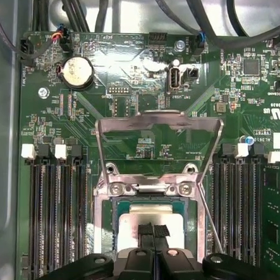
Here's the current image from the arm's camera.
the spot at [113, 153] depth (centimetres)	17.4
depth at the green motherboard at [145, 92] (centimetres)	17.6
the round coin battery at [77, 71] depth (centimetres)	16.9
camera distance difference the spot at [53, 233] vs the spot at [195, 3] (centimetres)	3.8
range to the spot at [175, 161] (centimetres)	17.5
the round coin battery at [77, 71] / the spot at [265, 165] distance (centimetres)	14.2
the spot at [147, 103] distance from lens (centimetres)	17.6
